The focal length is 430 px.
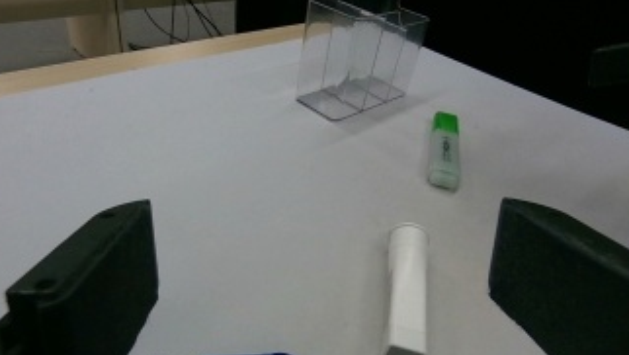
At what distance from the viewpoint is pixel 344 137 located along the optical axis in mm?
400

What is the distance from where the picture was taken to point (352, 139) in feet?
1.312

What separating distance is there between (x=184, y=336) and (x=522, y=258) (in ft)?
0.600

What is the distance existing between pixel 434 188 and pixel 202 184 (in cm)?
18.8

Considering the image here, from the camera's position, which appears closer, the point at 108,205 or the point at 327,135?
the point at 108,205

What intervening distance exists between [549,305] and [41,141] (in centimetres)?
36.3

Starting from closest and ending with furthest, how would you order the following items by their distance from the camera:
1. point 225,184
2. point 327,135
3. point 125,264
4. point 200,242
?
point 125,264, point 200,242, point 225,184, point 327,135

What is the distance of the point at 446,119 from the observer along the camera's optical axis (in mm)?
428

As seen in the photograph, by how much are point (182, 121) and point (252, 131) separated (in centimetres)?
6.4

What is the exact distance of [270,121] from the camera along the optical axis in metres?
0.402

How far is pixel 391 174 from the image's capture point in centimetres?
36.2

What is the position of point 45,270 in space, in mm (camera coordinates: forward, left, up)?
(66, 44, -15)

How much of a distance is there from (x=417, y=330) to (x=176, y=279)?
135 millimetres

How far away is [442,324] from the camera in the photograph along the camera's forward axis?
0.806 feet

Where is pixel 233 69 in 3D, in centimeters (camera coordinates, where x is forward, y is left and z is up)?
(48.8, 9.4, 12.5)

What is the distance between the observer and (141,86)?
1.380ft

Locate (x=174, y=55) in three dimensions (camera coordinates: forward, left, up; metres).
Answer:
(0.545, 0.182, 0.158)

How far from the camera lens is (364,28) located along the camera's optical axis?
0.380 m

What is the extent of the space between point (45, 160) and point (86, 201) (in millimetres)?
61

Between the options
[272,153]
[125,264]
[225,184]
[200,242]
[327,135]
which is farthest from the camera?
[327,135]

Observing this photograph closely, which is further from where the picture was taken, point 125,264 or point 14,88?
point 14,88

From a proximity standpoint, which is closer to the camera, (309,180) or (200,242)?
(200,242)

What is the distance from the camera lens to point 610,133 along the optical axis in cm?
49.2
